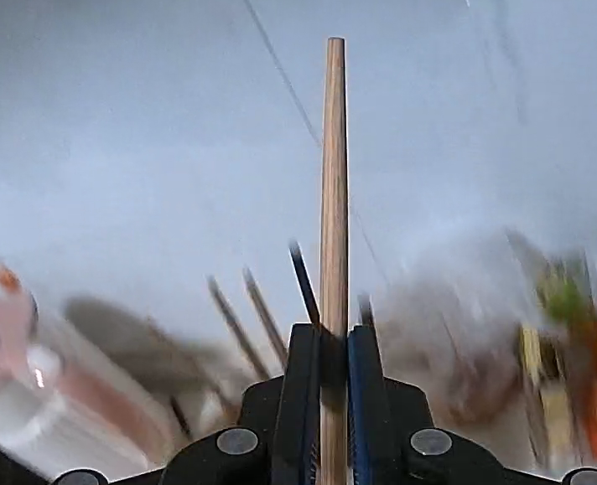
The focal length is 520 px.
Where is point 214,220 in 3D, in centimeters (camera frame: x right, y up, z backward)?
(-6.7, 1.7, -40.8)

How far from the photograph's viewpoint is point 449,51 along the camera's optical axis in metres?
0.280

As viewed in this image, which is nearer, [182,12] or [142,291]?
[182,12]

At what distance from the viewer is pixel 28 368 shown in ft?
1.162

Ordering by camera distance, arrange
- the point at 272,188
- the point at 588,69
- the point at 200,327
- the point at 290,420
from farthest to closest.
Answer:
the point at 200,327 > the point at 272,188 > the point at 588,69 > the point at 290,420

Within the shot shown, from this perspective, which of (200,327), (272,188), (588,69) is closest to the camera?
(588,69)

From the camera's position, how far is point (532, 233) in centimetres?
36.9

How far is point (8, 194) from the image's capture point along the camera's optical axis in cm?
42.5

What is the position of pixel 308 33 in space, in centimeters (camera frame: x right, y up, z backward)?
(0.5, 12.3, -28.6)

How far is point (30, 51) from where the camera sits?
316 mm

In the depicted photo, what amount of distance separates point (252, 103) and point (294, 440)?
27.6cm

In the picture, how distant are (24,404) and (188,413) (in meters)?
0.221

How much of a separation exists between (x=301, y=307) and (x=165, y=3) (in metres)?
0.291

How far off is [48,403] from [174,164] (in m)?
0.216

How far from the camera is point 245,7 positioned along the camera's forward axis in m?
0.279

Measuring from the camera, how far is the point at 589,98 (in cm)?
28.2

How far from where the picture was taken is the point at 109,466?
421 millimetres

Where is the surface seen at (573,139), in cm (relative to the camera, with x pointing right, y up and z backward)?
(18.4, 6.7, -30.6)

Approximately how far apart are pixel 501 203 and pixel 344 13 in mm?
178

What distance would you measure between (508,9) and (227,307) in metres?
0.356

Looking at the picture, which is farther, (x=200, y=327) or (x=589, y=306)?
(x=200, y=327)

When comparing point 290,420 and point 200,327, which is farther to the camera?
point 200,327

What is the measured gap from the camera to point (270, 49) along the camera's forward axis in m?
0.298
